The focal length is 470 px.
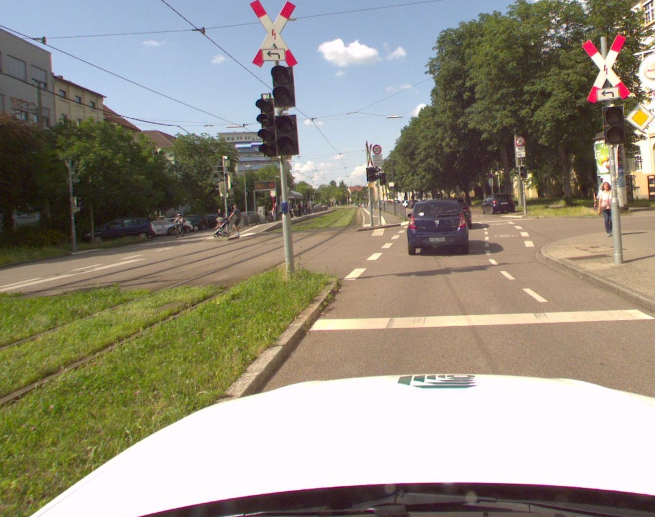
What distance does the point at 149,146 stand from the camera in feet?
164

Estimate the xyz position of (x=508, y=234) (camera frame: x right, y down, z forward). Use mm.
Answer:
(6878, -821, 16921)

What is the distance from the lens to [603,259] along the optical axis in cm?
901

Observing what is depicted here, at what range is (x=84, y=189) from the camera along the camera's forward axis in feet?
105

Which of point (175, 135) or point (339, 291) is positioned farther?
point (175, 135)

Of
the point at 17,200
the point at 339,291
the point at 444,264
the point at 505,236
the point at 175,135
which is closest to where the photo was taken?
the point at 339,291

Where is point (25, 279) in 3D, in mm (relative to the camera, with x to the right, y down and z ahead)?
(-8125, 441, 15576)

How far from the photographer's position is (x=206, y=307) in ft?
24.4

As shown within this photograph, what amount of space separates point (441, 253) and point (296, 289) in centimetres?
673

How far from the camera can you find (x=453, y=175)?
53190mm

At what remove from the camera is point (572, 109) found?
74.5 feet

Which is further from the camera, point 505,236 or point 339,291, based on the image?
point 505,236

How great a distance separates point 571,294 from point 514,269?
2.74m

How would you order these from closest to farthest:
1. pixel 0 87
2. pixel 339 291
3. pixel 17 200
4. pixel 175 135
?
pixel 339 291, pixel 17 200, pixel 0 87, pixel 175 135

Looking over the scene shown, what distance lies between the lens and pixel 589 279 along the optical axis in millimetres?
7850

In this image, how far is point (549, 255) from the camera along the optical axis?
34.3 feet

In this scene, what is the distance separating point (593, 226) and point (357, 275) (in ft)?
41.4

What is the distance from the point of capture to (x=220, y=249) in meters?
19.6

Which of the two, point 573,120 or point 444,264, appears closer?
point 444,264

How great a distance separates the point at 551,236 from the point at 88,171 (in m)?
27.3

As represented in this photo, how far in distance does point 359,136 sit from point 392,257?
16.6m

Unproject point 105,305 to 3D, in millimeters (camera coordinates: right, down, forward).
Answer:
(-3533, 713, 9073)

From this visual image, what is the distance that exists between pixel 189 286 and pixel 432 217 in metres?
6.07
